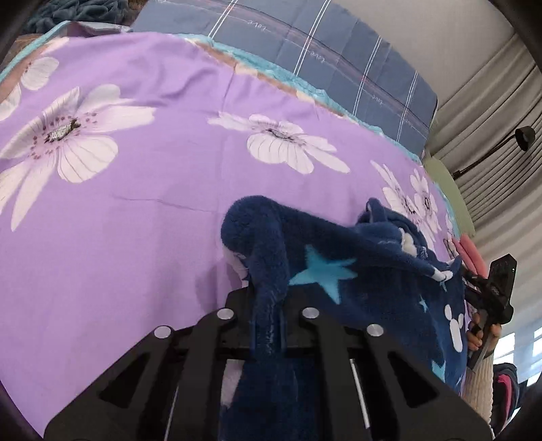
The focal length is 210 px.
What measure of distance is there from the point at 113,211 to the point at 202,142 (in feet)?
0.38

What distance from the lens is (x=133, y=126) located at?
0.559ft

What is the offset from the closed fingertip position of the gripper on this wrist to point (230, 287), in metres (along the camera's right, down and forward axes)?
(-0.027, 0.013, 0.010)

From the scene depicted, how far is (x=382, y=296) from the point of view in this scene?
149 mm

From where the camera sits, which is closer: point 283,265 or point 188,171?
point 283,265

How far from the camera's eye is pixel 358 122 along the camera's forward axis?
72.2 centimetres

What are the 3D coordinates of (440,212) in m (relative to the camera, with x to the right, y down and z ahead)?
(0.691, -0.034, 0.627)

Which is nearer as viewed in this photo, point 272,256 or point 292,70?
point 272,256

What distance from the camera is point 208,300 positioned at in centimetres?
13.0

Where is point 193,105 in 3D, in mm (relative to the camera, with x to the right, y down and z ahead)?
(-130, -200, 307)

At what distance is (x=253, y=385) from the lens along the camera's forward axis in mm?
71

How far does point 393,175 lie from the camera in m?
0.47

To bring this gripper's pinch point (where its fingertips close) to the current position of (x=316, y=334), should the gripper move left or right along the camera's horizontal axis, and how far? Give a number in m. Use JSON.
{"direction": "right", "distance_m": 0.018}

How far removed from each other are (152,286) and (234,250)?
0.06 meters

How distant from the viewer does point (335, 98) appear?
67.3 centimetres

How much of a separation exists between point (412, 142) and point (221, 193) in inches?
44.87

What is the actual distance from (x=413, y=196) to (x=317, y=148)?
1.315 feet

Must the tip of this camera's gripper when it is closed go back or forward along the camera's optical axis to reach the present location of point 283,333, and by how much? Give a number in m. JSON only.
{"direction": "back", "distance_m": 0.058}

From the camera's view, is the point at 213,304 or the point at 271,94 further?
the point at 271,94

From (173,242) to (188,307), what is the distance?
4.7cm

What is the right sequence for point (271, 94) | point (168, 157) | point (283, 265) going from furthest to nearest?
point (271, 94), point (168, 157), point (283, 265)

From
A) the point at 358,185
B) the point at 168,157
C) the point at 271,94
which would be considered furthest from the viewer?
the point at 271,94

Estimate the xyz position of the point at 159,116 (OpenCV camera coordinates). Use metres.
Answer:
(-0.128, -0.122, 0.198)

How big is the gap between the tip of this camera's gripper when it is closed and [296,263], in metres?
0.02

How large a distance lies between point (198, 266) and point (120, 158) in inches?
4.65

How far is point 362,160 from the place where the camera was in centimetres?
36.1

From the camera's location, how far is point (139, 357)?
0.05m
